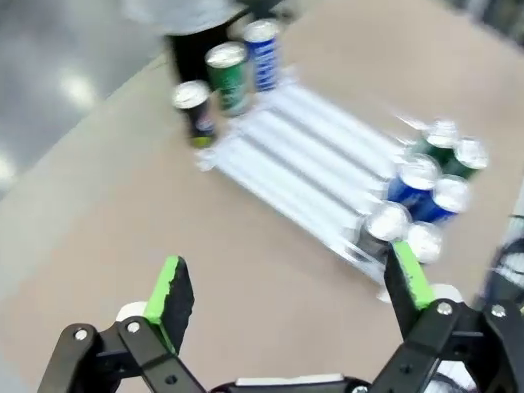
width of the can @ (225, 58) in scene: 5.8 cm
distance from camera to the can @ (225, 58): 54.3 cm
